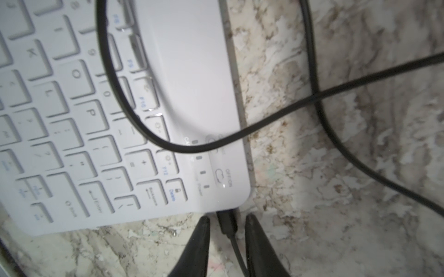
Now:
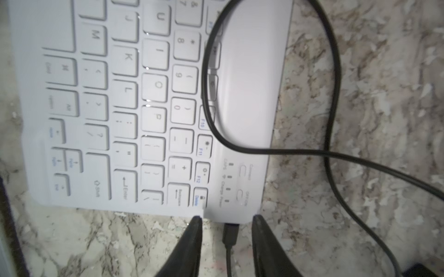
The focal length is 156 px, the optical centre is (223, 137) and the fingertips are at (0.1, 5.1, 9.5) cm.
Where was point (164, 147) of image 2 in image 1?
[115, 146]
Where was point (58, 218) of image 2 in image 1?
[40, 241]
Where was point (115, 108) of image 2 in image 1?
[50, 119]
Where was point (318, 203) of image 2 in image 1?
[310, 178]
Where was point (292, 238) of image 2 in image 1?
[287, 224]
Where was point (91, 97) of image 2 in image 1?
[20, 116]
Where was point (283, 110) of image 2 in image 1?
[235, 68]
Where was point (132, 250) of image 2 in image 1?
[117, 261]
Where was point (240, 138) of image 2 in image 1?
[197, 118]
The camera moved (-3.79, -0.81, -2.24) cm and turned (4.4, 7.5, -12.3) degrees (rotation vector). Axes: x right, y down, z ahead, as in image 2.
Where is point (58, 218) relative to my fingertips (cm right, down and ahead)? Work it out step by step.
Match in image 1: (40, 241)
Lens distortion: small
With the camera's turn undone = (40, 241) rotated by (-4.4, -7.5, 12.3) degrees = (-57, 228)
Disparity in x = -57 - 58 = -115 px
Pixels from centre = -57 - 223 = -280 px
Depth = (focal length * move right - pixels from centre * move ahead) / disparity = (156 * (-3.79) - (-280) * (-2.24)) / (-115) = (-591.24 - 627.2) / (-115) = -1218.44 / (-115) = 10.6 cm
Right of the camera: about -11.3 cm
Down from the camera: about 5.2 cm
From the fingertips = (right, down, depth) - fingertips = (-11.3, 5.2, 10.6) - (0.1, 5.1, 9.5) = (-11.4, 0.1, 1.1) cm
Would closing now pinch that exact spot? no
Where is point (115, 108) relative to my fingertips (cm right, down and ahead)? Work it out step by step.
Match in image 1: (50, 119)
Lens distortion: small
With the camera's turn undone = (50, 119) rotated by (-4.4, -7.5, 12.3) degrees = (9, 84)
Disparity in x = 9 - 115 = -106 px
Pixels from centre = 9 - 223 = -214 px
Depth = (focal length * move right - pixels from centre * move ahead) / disparity = (156 * (-3.79) - (-214) * (-2.24)) / (-106) = (-591.24 - 479.36) / (-106) = -1070.6 / (-106) = 10.1 cm
Right of the camera: about -7.0 cm
Down from the camera: about -1.7 cm
From the fingertips = (right, down, depth) - fingertips = (-7.0, -1.7, 10.1) - (0.1, 5.1, 9.5) = (-7.1, -6.8, 0.6) cm
Would closing now pinch that exact spot? no
